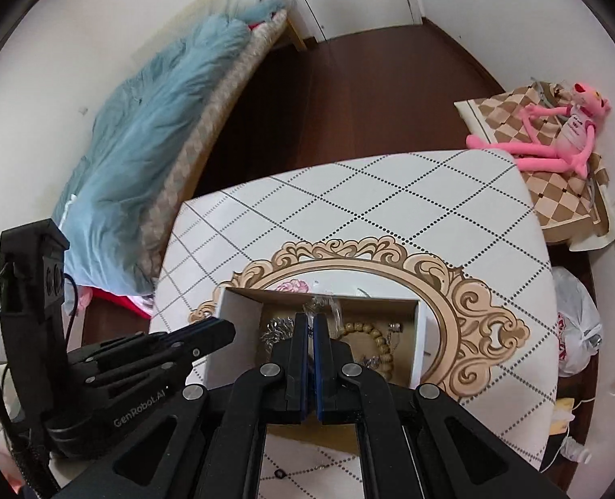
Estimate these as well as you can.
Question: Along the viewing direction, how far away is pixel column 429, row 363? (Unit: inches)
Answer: Pixel column 429, row 363 sits about 7.5 in away.

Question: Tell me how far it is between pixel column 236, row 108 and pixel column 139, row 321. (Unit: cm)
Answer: It's about 147.3 cm.

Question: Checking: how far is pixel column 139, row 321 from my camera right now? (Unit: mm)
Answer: 1024 mm.

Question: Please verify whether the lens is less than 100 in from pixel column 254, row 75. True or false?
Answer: true

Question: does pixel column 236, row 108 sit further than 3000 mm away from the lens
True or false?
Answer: false

